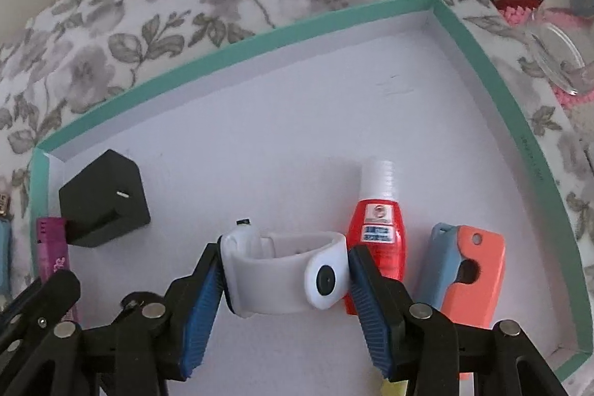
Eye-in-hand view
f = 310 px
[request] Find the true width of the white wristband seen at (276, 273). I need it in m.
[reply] 0.041 meters
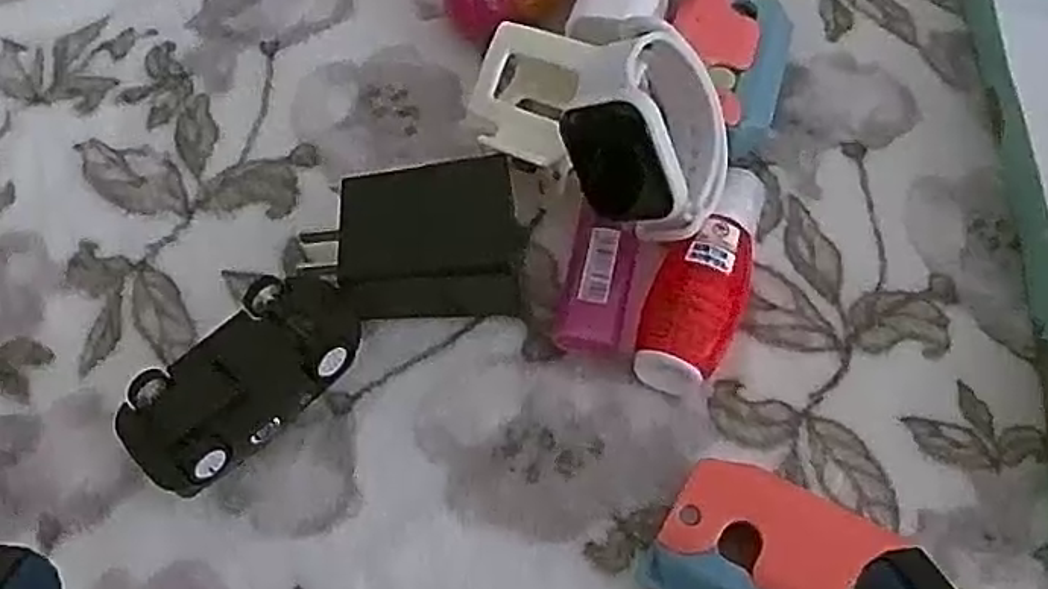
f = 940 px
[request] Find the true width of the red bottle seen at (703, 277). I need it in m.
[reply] 0.027 meters
